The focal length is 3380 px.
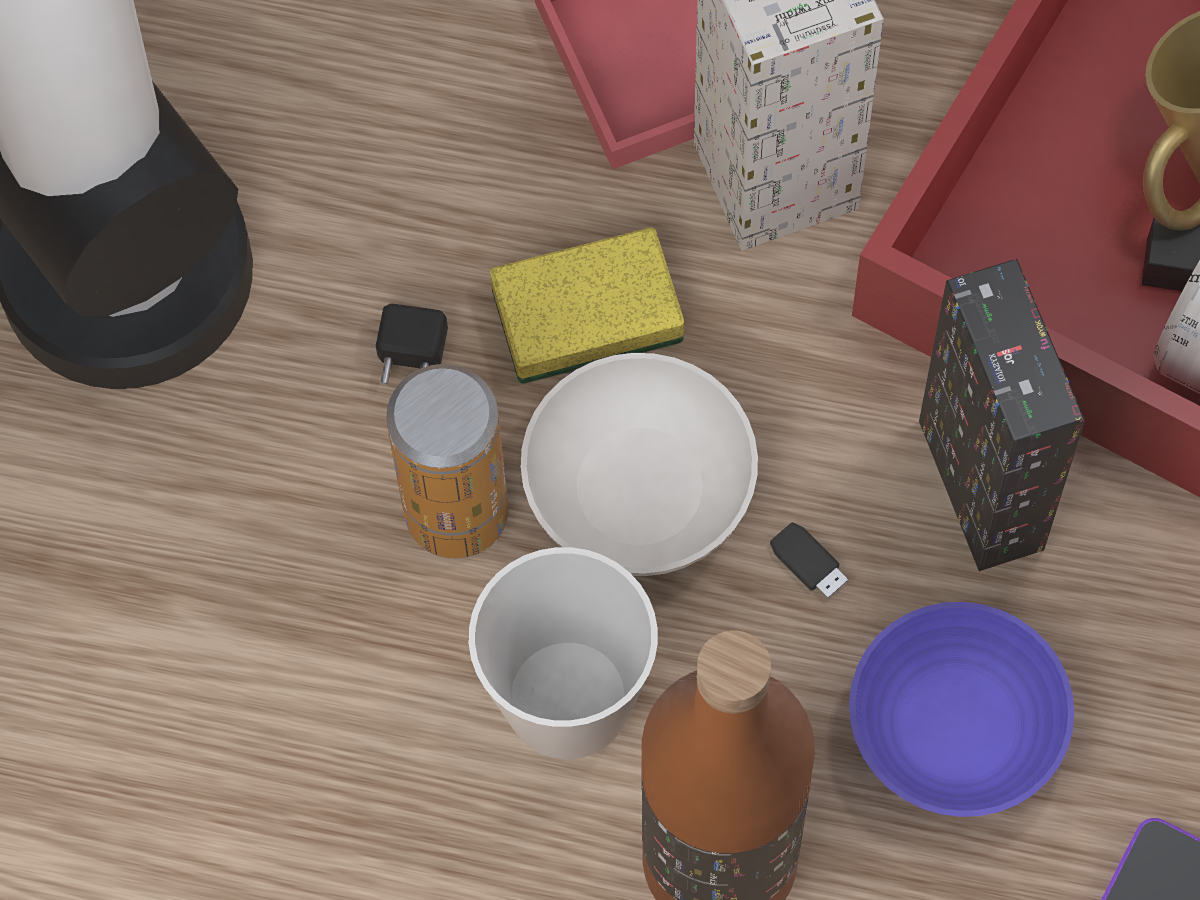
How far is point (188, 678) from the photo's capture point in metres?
1.691

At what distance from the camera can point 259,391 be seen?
174.8cm

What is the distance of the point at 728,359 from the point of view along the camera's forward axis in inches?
68.94

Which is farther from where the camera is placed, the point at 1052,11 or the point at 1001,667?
the point at 1052,11

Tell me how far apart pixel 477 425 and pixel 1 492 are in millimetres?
285

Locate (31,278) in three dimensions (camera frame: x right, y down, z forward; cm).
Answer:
(-29.2, -8.8, 173.5)

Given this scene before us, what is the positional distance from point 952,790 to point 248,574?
370mm

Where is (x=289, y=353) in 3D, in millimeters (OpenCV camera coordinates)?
(-161, -50, 1756)

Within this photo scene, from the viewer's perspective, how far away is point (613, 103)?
180.4 centimetres

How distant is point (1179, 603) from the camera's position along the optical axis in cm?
169.8

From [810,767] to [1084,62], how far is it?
51.0 cm

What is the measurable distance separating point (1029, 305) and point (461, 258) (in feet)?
1.125

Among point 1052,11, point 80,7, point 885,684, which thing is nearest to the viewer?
point 80,7

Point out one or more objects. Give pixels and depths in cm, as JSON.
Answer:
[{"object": "sponge", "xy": [587, 304], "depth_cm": 173.6}]

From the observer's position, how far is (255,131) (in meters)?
1.804

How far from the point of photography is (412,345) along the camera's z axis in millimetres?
1732

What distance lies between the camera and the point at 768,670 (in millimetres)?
1372

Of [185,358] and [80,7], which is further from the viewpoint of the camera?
[185,358]
